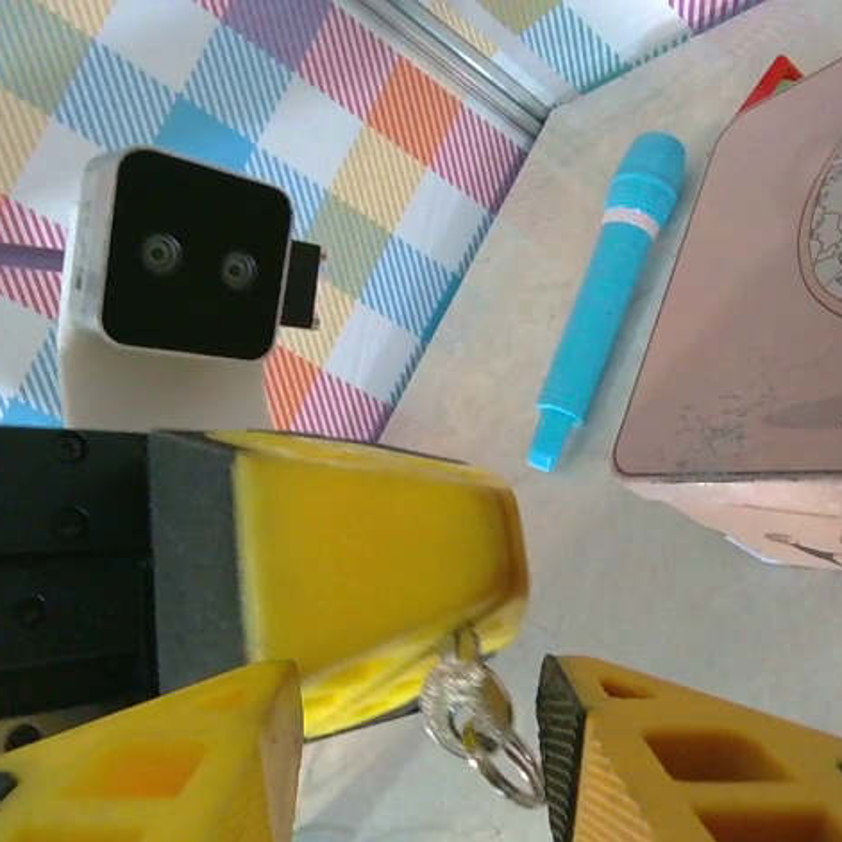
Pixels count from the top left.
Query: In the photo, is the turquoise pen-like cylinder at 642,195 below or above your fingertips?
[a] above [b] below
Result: [a] above
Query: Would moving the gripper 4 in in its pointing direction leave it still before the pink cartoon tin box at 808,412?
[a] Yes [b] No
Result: [a] Yes
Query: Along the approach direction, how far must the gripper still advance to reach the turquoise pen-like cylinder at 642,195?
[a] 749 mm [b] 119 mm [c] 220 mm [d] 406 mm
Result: [d] 406 mm
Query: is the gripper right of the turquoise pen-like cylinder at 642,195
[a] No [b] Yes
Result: [a] No
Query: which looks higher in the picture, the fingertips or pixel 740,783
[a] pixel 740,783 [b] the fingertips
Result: [b] the fingertips
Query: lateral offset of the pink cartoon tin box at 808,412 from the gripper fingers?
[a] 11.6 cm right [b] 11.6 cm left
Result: [a] 11.6 cm right
